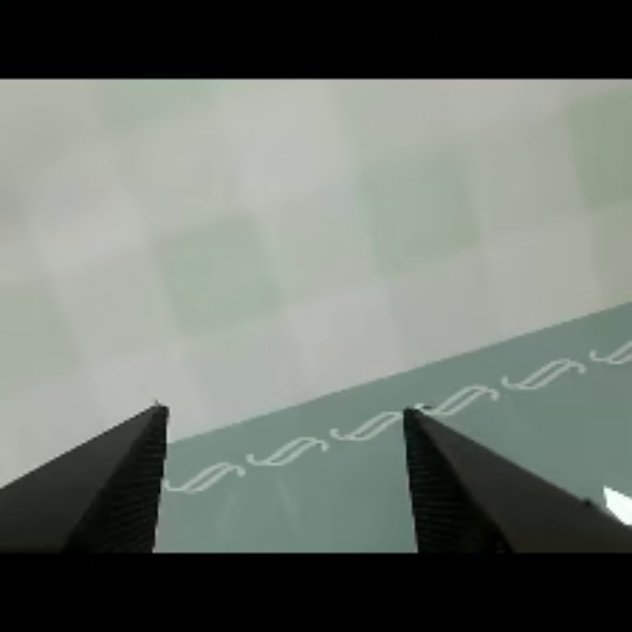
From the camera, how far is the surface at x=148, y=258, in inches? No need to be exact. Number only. 10
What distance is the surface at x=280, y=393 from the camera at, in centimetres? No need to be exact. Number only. 26
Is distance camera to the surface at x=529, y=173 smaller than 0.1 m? Nope
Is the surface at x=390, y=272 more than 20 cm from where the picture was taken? Yep
